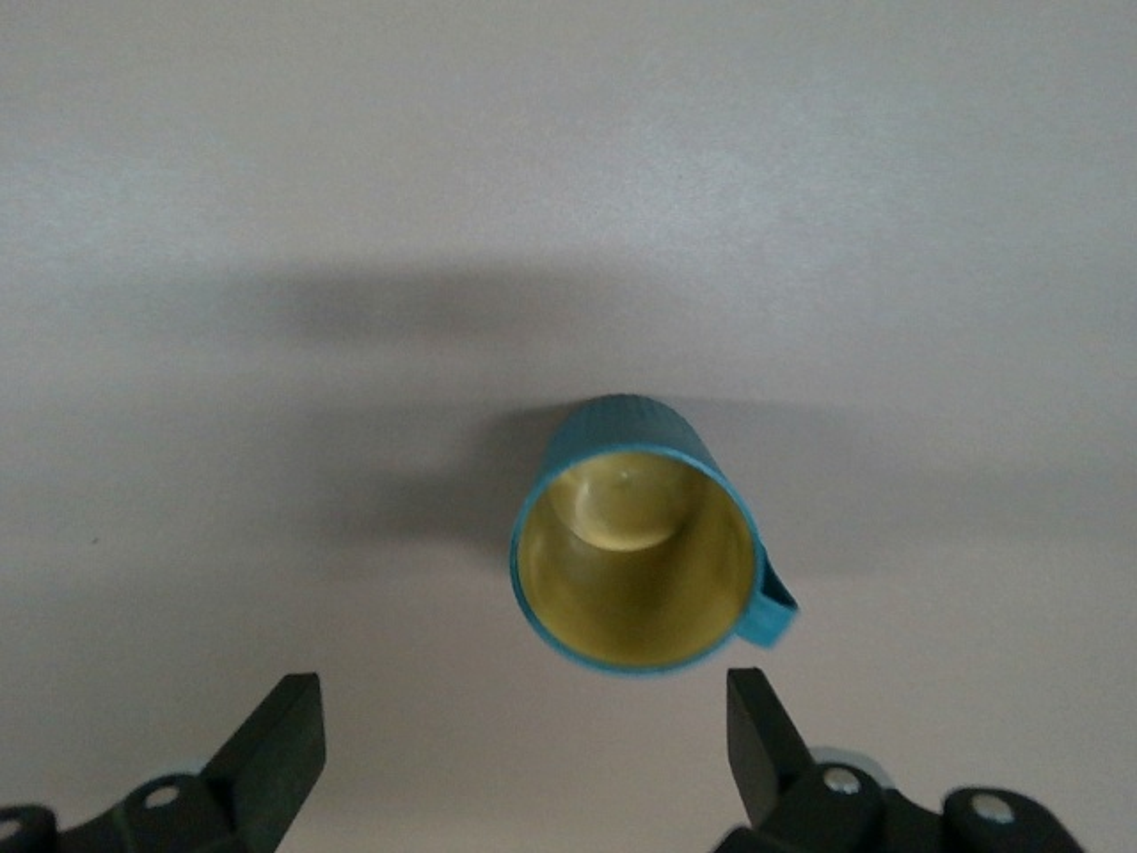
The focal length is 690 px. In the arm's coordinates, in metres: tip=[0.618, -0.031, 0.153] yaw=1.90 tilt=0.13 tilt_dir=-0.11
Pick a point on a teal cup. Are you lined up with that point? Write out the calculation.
Teal cup: pixel (642, 567)
Going straight down, the gripper lands at: (564, 480)
Gap right in the picture ≈ 0.035 m
Gap up in the picture ≈ -0.039 m
Picture right, in the arm's axes = (cos(yaw), sin(yaw)) = (cos(1.90), sin(1.90)) = (-0.323, 0.946)
Picture up, in the arm's axes = (-sin(yaw), cos(yaw)) = (-0.946, -0.323)
Move = gap right × picture right + gap up × picture up = 0.035 × (-0.323, 0.946) + (-0.039) × (-0.946, -0.323) = (0.026, 0.046) m
Target = tip + move = (0.618, -0.031) + (0.026, 0.046) = (0.644, 0.015) m
Length of the move = √(0.026² + 0.046²) = 0.053 m
Lined up (within 0.02 m)? 0.053 ≥ 0.02, so no
